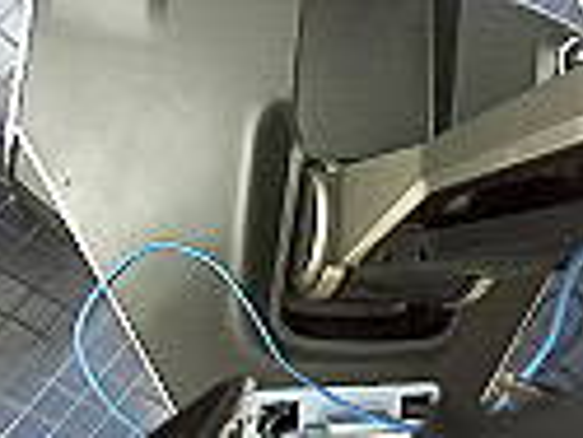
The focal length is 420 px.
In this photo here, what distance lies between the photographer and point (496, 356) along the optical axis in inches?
19.17

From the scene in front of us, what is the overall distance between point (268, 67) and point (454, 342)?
35.8 centimetres

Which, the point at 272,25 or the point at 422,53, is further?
the point at 422,53

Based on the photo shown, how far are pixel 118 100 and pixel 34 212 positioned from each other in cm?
13.7

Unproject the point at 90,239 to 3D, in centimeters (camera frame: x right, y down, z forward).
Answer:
(-16.5, 1.8, 34.9)

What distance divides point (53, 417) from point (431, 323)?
58.6cm

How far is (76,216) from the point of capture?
347mm

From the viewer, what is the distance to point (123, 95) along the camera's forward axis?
0.364 m

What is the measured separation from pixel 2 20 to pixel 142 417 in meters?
0.625

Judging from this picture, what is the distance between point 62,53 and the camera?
35.1cm

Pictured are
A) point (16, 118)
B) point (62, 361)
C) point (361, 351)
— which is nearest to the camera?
point (16, 118)

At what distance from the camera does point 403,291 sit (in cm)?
36.2

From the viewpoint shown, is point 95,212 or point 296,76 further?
point 296,76

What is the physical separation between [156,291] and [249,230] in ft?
0.317

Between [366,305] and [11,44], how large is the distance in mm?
598

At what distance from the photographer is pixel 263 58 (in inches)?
15.86

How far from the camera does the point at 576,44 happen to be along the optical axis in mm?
525

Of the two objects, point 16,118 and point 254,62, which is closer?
point 16,118

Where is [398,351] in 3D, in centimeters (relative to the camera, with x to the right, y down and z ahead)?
(10.8, 13.4, 41.3)

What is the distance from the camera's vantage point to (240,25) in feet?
1.304

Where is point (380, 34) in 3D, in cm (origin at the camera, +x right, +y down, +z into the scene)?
(10.4, -21.6, 49.1)

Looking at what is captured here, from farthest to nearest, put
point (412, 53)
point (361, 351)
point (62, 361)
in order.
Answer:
point (62, 361) → point (412, 53) → point (361, 351)

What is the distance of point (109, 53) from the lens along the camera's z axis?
36.2 centimetres
